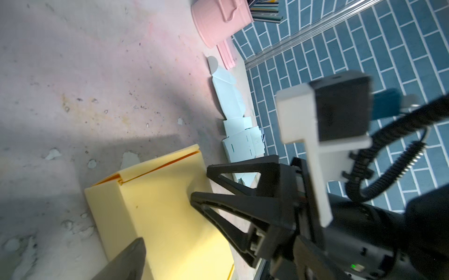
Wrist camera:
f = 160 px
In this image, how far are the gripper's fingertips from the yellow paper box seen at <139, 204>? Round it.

2 inches.

